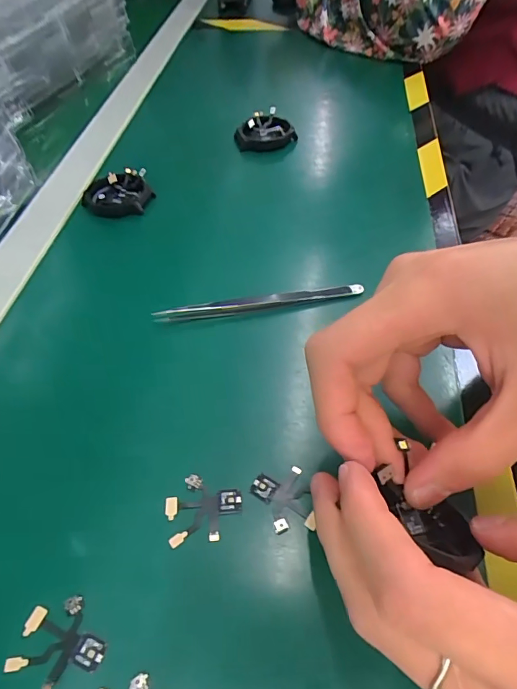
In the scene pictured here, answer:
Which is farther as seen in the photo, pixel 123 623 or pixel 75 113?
pixel 75 113

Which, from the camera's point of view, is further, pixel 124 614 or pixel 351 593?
pixel 124 614

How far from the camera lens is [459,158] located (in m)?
0.668

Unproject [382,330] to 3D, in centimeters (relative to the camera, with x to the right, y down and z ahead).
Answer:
(4.0, -0.4, 14.1)

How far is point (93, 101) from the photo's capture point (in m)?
0.562

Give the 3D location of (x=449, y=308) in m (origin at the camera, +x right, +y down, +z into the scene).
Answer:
(0.059, -0.011, 0.136)

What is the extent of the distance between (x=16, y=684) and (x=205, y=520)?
9.2 centimetres

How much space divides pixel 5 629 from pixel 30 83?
51.8cm

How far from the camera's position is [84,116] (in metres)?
0.550

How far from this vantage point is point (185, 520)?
0.195 metres

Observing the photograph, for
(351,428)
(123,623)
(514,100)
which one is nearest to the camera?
(351,428)

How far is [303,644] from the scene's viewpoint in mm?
167

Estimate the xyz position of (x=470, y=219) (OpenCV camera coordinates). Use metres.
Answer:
(0.348, -0.205, 0.736)

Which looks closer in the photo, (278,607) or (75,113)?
(278,607)

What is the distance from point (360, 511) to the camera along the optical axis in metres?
0.125

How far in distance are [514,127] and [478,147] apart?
0.050 m

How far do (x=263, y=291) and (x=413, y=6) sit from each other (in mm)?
391

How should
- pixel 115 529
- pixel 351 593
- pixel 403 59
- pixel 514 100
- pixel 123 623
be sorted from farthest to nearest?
pixel 514 100
pixel 403 59
pixel 115 529
pixel 123 623
pixel 351 593

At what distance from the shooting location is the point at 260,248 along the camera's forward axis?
67.1 cm

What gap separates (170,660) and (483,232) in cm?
84.2

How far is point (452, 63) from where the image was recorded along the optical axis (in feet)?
1.917

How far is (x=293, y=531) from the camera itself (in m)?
0.190

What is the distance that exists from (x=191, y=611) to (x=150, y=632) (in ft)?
0.058
